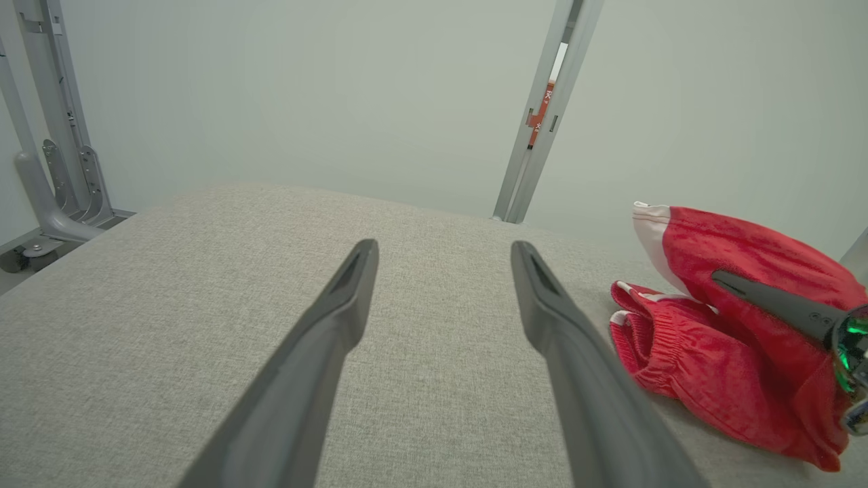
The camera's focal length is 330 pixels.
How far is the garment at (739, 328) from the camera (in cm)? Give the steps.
True span ≈ 14.9 cm
Edges: (711, 423), (769, 229)
Span in pixels = √((769 - 711)² + (423 - 229)²) = 202 px
Distance = focal length × true span / span in pixels = 330 × 14.9 / 202 = 24.3 cm
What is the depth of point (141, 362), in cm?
20.3
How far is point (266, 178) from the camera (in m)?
0.791
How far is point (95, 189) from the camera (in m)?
0.793
